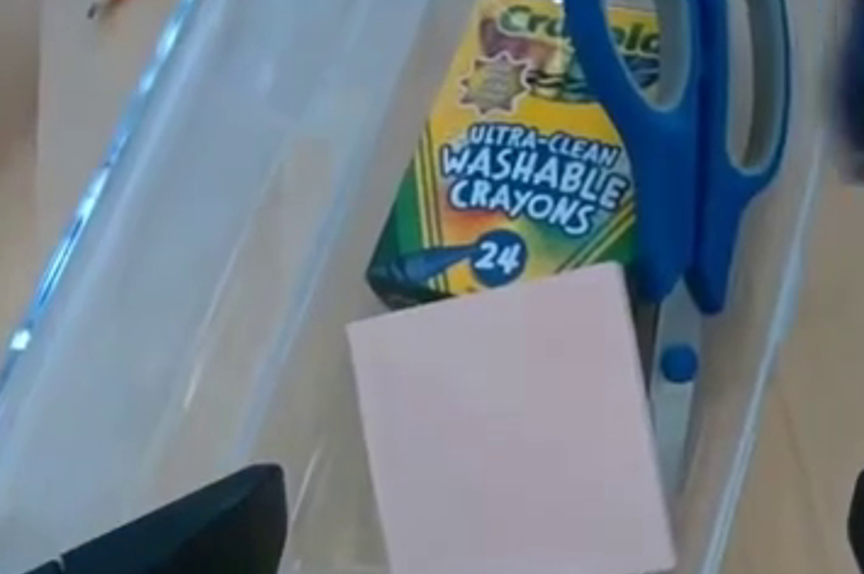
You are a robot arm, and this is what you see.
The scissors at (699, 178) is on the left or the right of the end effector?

right

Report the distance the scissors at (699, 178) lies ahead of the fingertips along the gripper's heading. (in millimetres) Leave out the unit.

112

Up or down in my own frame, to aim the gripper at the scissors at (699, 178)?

up

